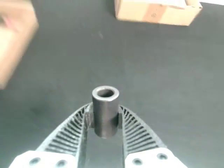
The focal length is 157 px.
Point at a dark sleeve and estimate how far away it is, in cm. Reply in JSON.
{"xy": [105, 112], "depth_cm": 11.3}
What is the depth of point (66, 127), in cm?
9.8
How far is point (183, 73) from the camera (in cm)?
31.6
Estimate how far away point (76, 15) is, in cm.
32.4
